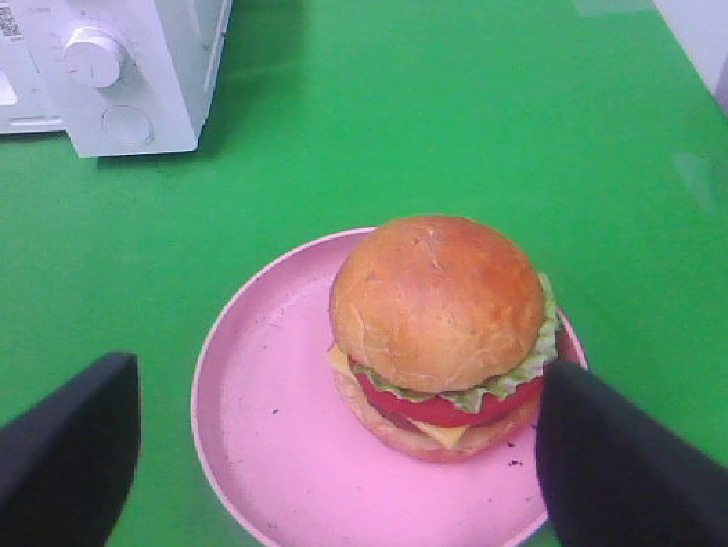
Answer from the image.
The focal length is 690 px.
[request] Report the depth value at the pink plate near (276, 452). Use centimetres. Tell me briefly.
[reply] Roughly 38.8 centimeters.
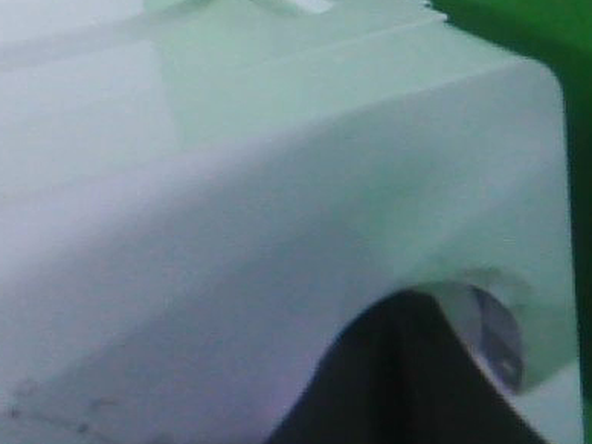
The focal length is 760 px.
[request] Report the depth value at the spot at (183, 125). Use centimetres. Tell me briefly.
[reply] Roughly 10.2 centimeters.
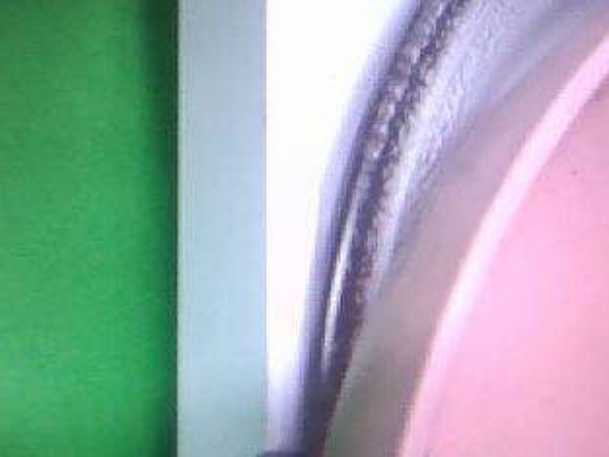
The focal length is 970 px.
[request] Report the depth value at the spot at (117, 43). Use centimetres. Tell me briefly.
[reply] Roughly 15.9 centimeters.
